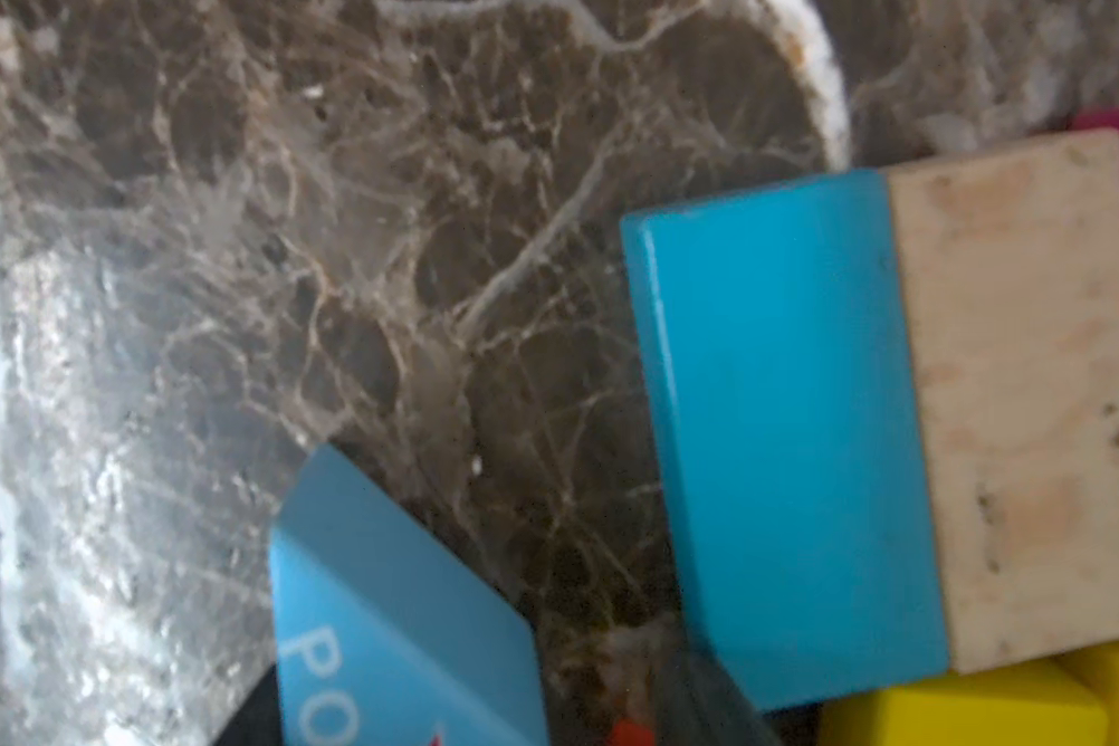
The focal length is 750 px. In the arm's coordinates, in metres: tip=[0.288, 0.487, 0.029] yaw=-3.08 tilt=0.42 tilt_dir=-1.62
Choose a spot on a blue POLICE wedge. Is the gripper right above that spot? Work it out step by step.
Blue POLICE wedge: pixel (397, 634)
Going straight down, the gripper lands at: (495, 695)
Offset right in the picture ≈ -0.011 m
Offset up in the picture ≈ 0.016 m
Picture right, in the arm's axes = (cos(yaw), sin(yaw)) = (cos(-3.08), sin(-3.08)) = (-0.998, -0.062)
Picture up, in the arm's axes = (-sin(yaw), cos(yaw)) = (0.062, -0.998)
Move = offset right × picture right + offset up × picture up = -0.011 × (-0.998, -0.062) + 0.016 × (0.062, -0.998) = (0.012, -0.015) m
Target = tip + move = (0.288, 0.487) + (0.012, -0.015) = (0.300, 0.472) m
Distance to move = √(0.012² + (-0.015)²) = 0.019 m
Lined up (within 0.02 m)? 0.019 < 0.02, so yes
